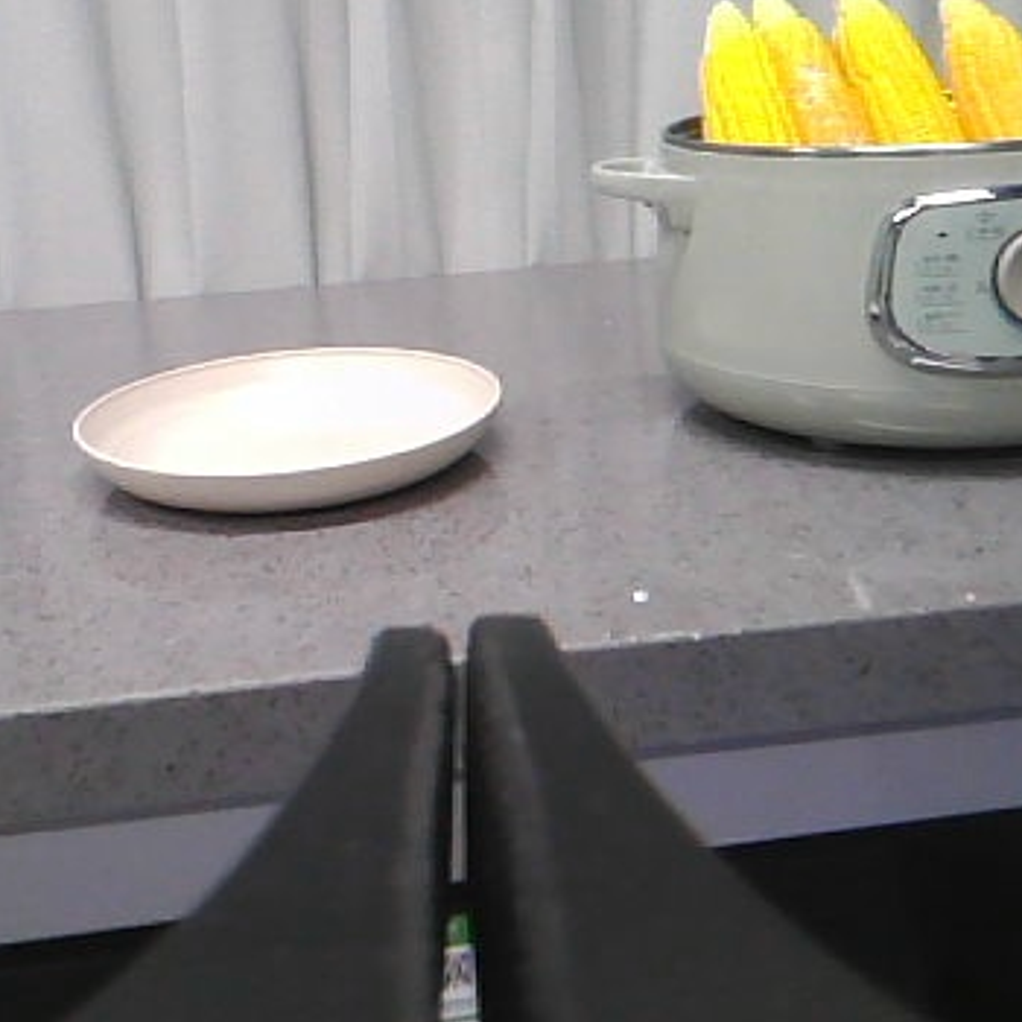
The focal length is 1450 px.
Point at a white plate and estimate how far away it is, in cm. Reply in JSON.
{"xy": [287, 430], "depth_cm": 69.5}
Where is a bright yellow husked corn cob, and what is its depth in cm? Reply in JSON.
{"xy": [1005, 94], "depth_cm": 70.8}
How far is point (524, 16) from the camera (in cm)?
105.2
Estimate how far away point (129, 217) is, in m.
1.070
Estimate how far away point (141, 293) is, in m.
1.078
